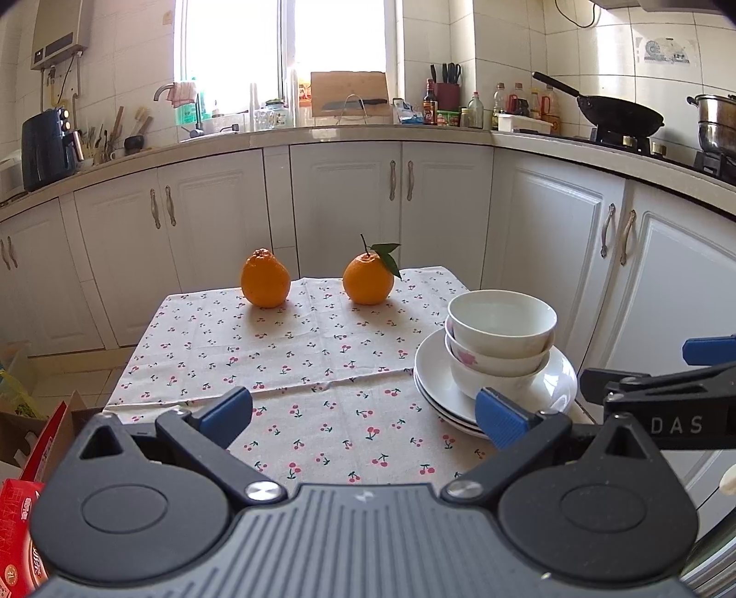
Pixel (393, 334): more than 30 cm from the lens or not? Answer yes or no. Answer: Yes.
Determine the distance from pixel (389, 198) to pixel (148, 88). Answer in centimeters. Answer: 127 cm or so.
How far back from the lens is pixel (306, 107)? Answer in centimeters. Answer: Depth: 134 cm.
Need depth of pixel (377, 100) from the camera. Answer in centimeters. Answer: Approximately 136 cm.
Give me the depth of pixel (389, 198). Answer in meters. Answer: It's roughly 1.18 m from the lens.
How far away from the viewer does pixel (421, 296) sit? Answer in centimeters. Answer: Roughly 59 cm from the viewpoint.
